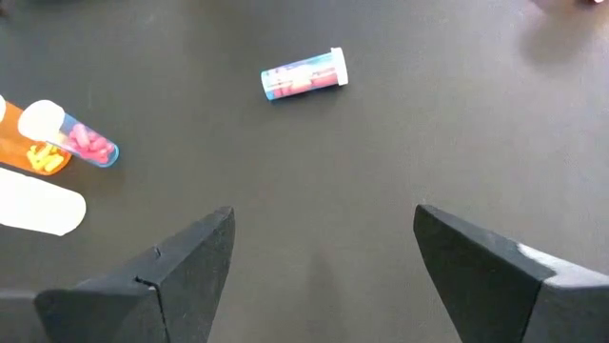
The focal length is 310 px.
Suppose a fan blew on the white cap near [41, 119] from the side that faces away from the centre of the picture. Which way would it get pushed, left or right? Right
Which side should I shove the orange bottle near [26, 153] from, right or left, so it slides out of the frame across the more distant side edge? Left
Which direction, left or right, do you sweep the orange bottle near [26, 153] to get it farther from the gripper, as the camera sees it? Left
